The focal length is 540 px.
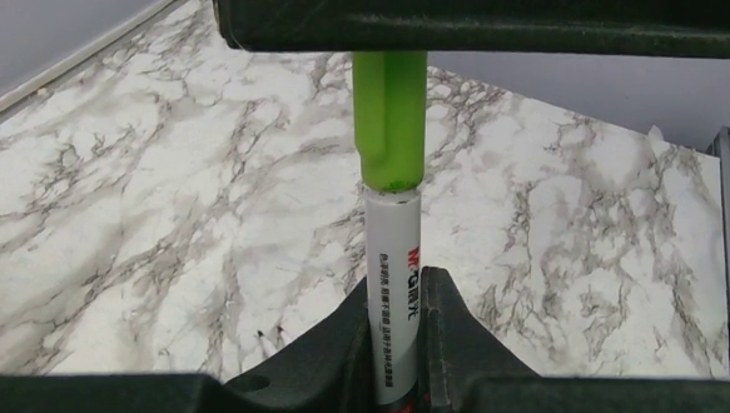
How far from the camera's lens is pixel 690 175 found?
1.881ft

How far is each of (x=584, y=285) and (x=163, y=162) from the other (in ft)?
1.342

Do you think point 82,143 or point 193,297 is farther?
point 82,143

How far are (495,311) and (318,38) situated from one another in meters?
0.405

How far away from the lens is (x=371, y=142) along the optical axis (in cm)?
9.0

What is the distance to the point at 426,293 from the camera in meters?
0.118

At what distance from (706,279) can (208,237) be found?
0.456m

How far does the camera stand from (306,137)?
57.9 centimetres

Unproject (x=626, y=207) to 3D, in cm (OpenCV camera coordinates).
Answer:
(27.2, 0.1, 53.5)

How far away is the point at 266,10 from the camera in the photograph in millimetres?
67

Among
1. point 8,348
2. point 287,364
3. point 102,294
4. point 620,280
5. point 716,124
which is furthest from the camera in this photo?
point 716,124

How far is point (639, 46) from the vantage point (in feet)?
0.253

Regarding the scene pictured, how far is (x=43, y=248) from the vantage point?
46.7cm

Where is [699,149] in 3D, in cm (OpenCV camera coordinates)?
(43.4, -7.4, 65.6)

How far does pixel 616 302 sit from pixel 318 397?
45.4 centimetres

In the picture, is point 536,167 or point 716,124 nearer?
point 536,167

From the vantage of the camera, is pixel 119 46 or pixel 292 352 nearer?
pixel 292 352

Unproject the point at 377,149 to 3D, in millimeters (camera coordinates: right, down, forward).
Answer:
(2, -9, 90)

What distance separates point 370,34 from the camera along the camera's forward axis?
0.232ft

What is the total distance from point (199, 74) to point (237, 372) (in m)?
0.374

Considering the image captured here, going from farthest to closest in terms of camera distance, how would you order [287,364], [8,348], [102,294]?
[102,294] → [8,348] → [287,364]

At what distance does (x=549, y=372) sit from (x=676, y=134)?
0.425 meters

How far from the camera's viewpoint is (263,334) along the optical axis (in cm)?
42.1
